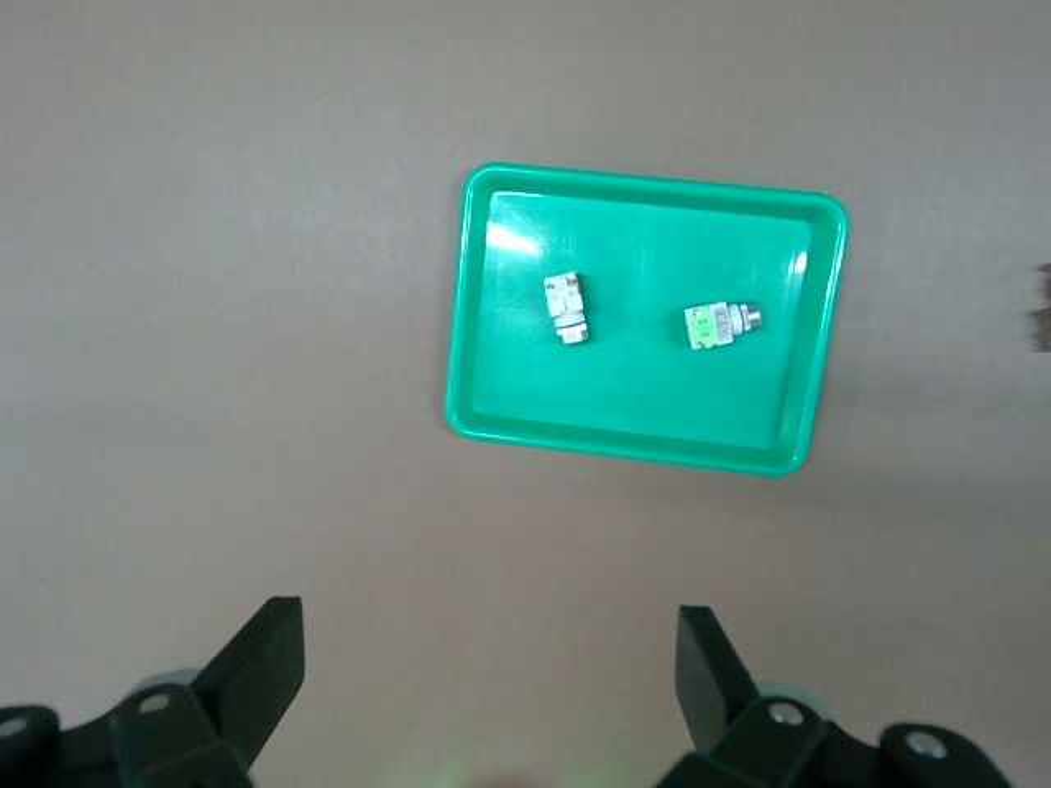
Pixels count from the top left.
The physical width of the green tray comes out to 338 millimetres.
